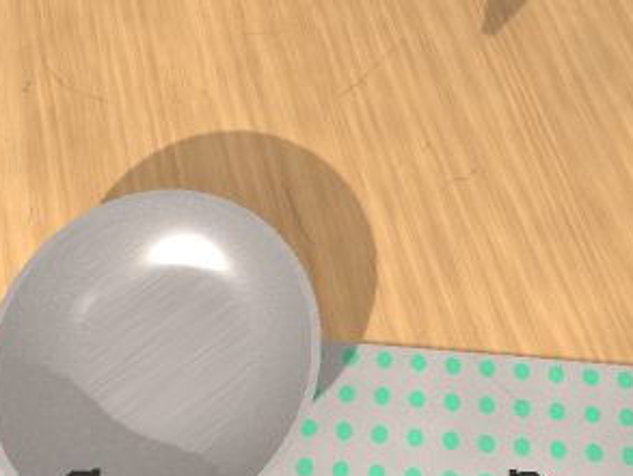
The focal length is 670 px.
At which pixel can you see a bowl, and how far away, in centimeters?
[154,362], 25.1 centimeters

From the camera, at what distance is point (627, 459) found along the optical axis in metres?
0.236

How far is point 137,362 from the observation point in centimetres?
25.2

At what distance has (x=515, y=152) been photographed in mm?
267

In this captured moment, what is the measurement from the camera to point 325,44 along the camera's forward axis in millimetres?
286

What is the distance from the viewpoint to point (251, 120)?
0.279m

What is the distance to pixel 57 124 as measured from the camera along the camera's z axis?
0.284 meters

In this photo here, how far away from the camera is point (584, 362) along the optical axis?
0.802 ft
